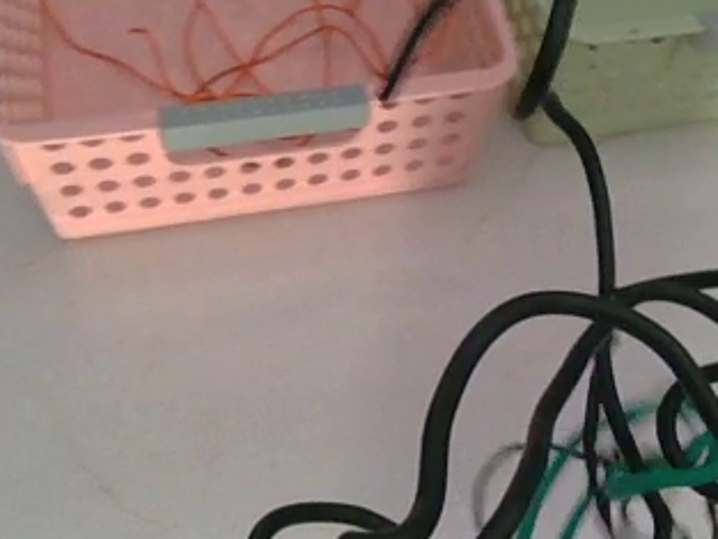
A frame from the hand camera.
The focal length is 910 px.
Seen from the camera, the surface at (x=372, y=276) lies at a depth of 405mm.
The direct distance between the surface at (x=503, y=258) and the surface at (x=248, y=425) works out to 139mm.
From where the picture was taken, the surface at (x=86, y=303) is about 394mm away.
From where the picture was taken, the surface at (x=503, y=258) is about 413mm away.
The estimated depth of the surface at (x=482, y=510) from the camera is 348mm.
